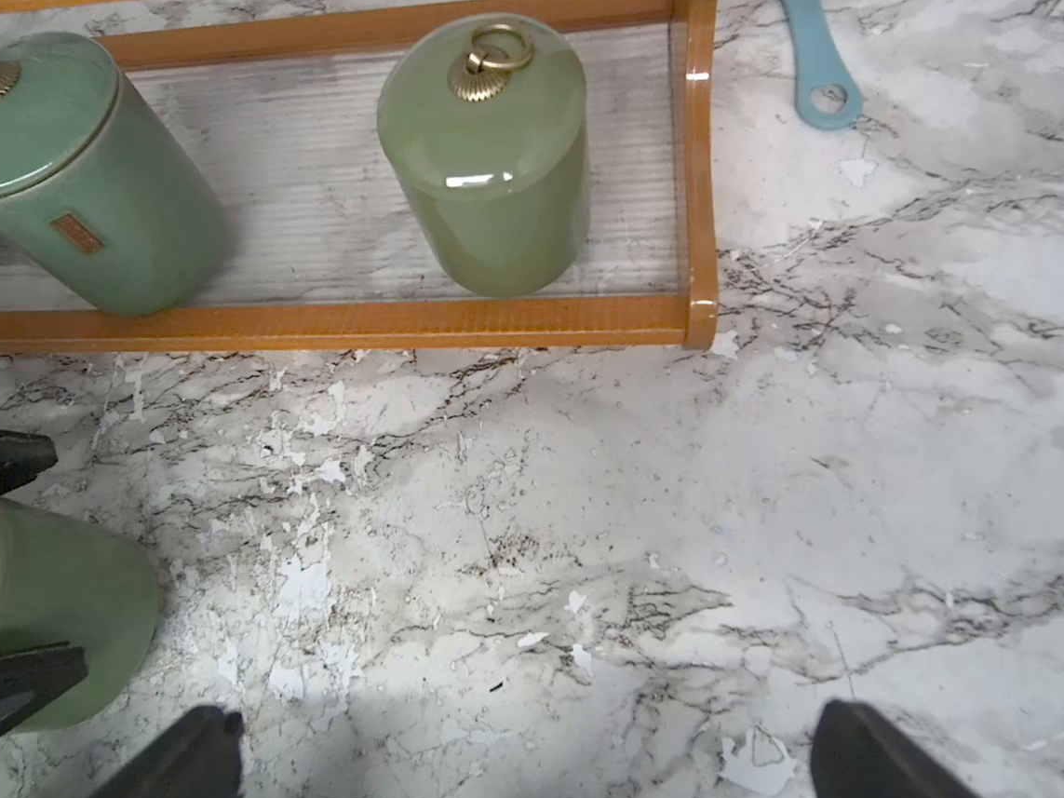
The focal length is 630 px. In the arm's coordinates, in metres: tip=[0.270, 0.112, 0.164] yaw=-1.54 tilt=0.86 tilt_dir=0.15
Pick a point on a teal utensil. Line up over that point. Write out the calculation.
Teal utensil: at (815, 58)
Where the gripper would land: (568, 700)
Offset right in the picture: about 0.134 m
Offset up in the picture: about 0.280 m
Picture right, in the arm's axes = (cos(yaw), sin(yaw)) = (cos(-1.54), sin(-1.54)) = (0.031, -1.000)
Picture up, in the arm's axes = (-sin(yaw), cos(yaw)) = (1.000, 0.031)
Move = offset right * picture right + offset up * picture up = 0.134 * (0.031, -1.000) + 0.280 * (1.000, 0.031) = (0.284, -0.125) m
Target = tip + move = (0.270, 0.112) + (0.284, -0.125) = (0.554, -0.013) m
Distance to move = sqrt(0.284^2 + (-0.125)^2) = 0.310 m
Lined up already (within 0.02 m)? 0.310 >= 0.02, so no
